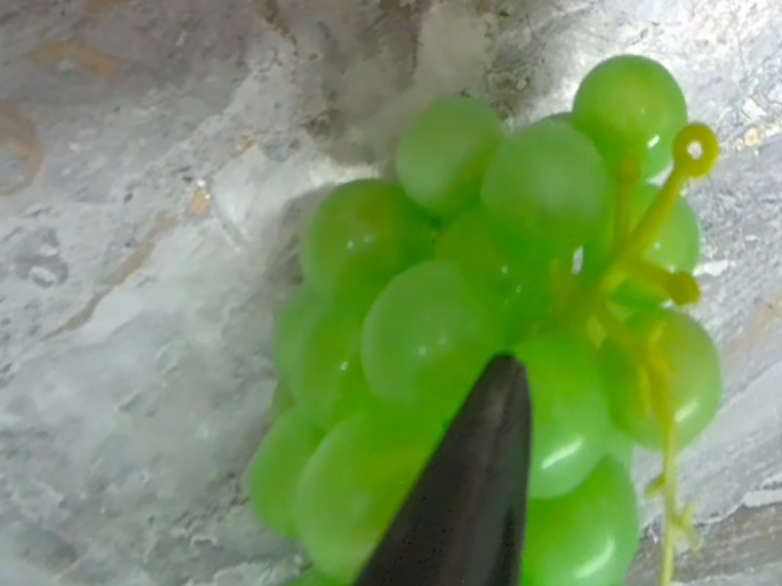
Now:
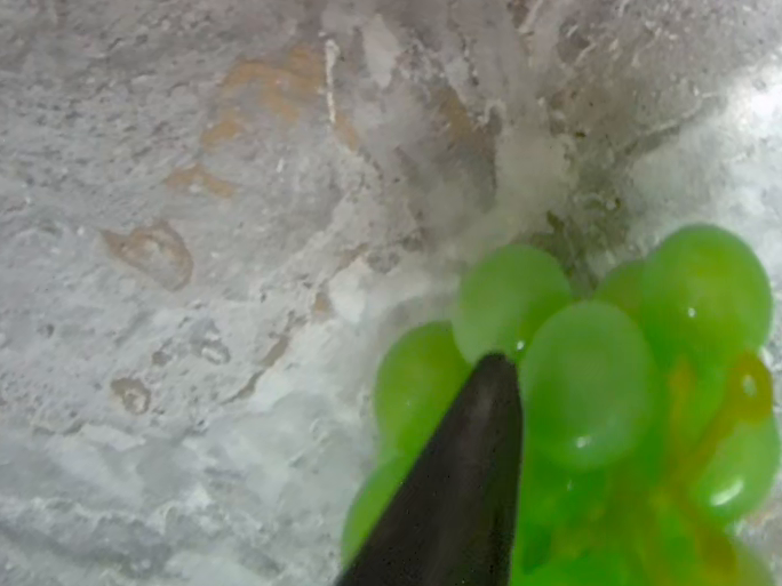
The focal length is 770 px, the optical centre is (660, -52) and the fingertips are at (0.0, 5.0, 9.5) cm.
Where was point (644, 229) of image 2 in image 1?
[546, 105]
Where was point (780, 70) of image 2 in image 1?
out of view
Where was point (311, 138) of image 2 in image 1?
[224, 9]
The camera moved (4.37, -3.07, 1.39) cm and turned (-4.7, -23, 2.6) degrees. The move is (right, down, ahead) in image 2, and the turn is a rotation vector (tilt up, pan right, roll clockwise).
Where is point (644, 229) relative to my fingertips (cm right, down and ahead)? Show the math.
In image 1: (546, 105)
Lens distortion: small
Without the rotation = (546, 105) rotated by (4.7, 23, -2.6) degrees = (866, 40)
Disparity in x = 866 - 644 = 222 px
Pixels from centre = 866 - 660 = 206 px
Depth = (focal length · move right - pixels from centre · move ahead) / disparity = (770 · 4.37 - 206 · 1.39) / 222 = (3364.9 - 286.34) / 222 = 3078.56 / 222 = 13.9 cm
Right of the camera ≈ -0.3 cm
Down from the camera ≈ 4.7 cm
From the fingertips = (right, down, depth) - fingertips = (-0.3, 4.7, 13.9) - (0.0, 5.0, 9.5) = (-0.3, -0.3, 4.4) cm
Between the fingers? no
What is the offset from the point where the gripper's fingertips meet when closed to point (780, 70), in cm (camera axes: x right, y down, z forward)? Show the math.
In image 1: out of view, so can't triangulate
Depth ≈ 12.9 cm
Right of the camera = (x - centre x) · depth / focal length = (780 - 660) · 12.9 / 770 = 2.0 cm
Down from the camera = (y - centre y) · depth / focal length = (70 - (-52)) · 12.9 / 770 = 2.0 cm
From the fingertips = (right, down, depth) - fingertips = (2.0, 2.0, 12.9) - (0.0, 5.0, 9.5) = (2.0, -3.0, 3.4) cm
Between the fingers? no
